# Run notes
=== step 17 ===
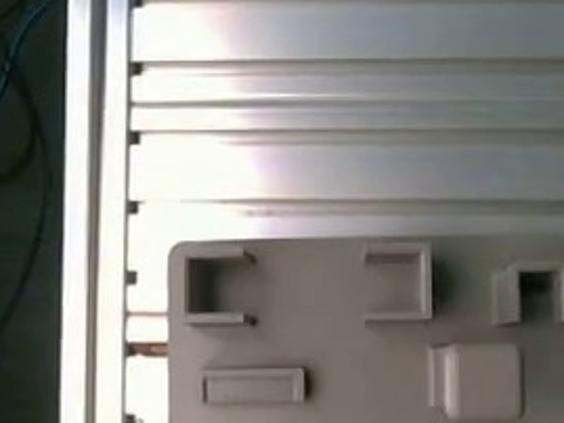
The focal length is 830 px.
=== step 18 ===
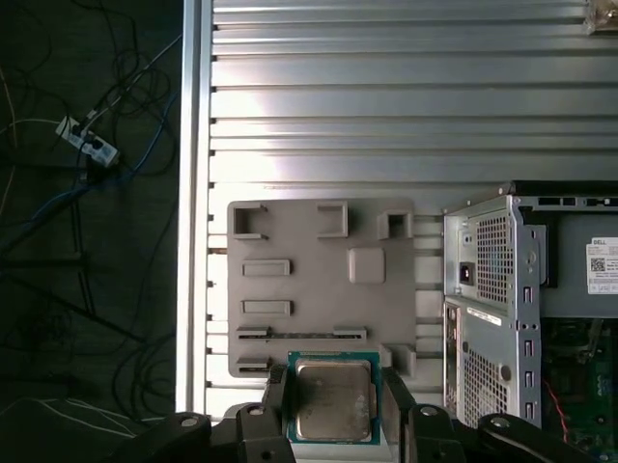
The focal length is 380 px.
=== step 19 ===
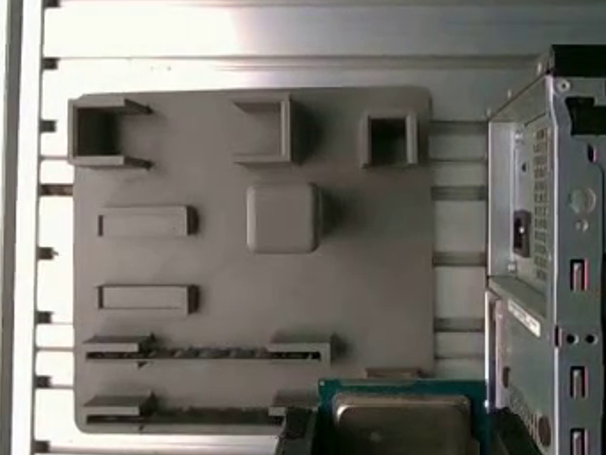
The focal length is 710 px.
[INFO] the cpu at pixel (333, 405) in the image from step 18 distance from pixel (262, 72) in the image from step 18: 42.1 cm
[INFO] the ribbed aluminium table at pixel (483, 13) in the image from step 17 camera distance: 47.6 cm
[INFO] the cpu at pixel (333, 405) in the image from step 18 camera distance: 15.0 cm
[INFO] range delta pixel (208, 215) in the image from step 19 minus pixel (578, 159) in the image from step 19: 18.8 cm
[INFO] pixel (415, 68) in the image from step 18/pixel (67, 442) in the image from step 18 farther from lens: Pixel (67, 442) in the image from step 18
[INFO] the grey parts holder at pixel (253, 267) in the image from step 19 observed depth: 43.0 cm
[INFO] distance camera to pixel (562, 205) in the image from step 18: 27.8 cm
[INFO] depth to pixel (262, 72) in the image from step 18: 46.8 cm
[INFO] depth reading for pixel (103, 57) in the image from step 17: 49.5 cm
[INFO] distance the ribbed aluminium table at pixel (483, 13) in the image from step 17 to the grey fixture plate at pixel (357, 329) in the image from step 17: 19.1 cm
